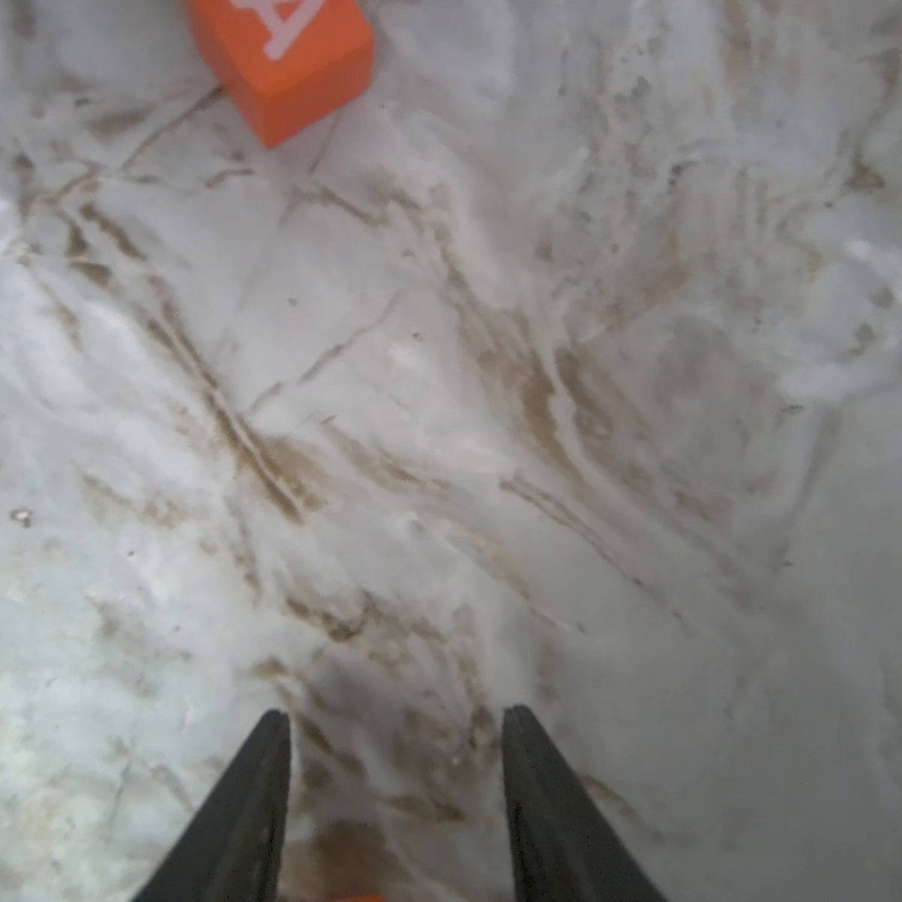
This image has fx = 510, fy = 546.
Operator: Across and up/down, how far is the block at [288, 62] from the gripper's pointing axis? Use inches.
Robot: Left by 0.9 in, then up by 4.2 in.
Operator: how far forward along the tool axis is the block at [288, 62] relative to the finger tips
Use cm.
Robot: 6.6 cm.
